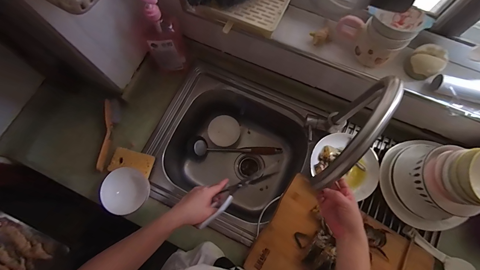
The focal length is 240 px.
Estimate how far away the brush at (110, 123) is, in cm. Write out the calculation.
Edge pixels: (111, 98), (101, 171)
Real size across the view: about 20.7 cm
Apparent size = sqrt((111 - 101)^2 + (171 - 98)^2) = 74 px
Depth = focal length * real size / apparent size = 240 * 20.7 / 74 = 67.1 cm
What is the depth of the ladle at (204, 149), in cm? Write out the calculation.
Edge pixels: (193, 148), (281, 148)
Real size across the view: about 32.3 cm
Apparent size = 281 - 193 = 88 px
Depth = focal length * real size / apparent size = 240 * 32.3 / 88 = 88.1 cm
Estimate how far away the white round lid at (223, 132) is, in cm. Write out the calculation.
Edge pixels: (207, 131), (240, 131)
Real size across the view: about 12.1 cm
Apparent size = 240 - 207 = 33 px
Depth = focal length * real size / apparent size = 240 * 12.1 / 33 = 88.0 cm
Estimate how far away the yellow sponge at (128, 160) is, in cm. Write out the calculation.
Edge pixels: (111, 158), (151, 169)
Real size across the view: about 11.7 cm
Apparent size = sqrt((151 - 111)^2 + (169 - 158)^2) = 41 px
Depth = focal length * real size / apparent size = 240 * 11.7 / 41 = 68.5 cm
